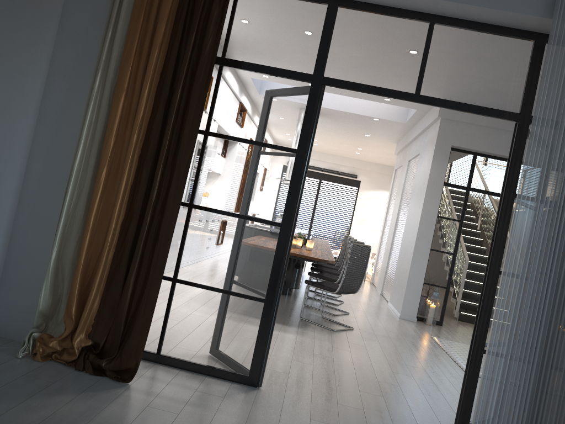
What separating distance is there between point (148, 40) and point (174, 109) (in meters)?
0.51

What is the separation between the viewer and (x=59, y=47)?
10.7 feet

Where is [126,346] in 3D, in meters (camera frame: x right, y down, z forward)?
(-0.93, 0.88, 2.91)

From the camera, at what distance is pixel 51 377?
2.76 m

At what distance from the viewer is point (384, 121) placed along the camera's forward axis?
9635 millimetres

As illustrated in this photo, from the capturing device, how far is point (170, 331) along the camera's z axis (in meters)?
3.35

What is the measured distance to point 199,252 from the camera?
3358 millimetres

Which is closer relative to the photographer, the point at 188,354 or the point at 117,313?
the point at 117,313

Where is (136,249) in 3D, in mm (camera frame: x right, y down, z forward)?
(-898, 307, 2999)

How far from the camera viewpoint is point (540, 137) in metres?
2.97

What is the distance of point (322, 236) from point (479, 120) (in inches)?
361

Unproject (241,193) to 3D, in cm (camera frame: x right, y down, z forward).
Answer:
(-28, -4, 335)

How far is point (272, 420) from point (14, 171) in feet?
7.32

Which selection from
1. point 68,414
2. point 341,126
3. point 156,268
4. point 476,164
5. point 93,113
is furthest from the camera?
point 341,126

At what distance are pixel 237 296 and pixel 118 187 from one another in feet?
3.47

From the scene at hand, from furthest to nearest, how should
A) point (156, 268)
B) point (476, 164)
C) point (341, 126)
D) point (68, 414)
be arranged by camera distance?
point (341, 126) > point (476, 164) > point (156, 268) > point (68, 414)

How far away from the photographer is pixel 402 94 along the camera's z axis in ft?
10.8

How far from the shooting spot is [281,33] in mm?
3377

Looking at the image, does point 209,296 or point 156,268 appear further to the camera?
point 209,296

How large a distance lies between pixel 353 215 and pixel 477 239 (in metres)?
5.46

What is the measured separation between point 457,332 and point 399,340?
1.92 meters

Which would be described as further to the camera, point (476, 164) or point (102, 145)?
point (476, 164)

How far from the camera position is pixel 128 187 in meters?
3.10
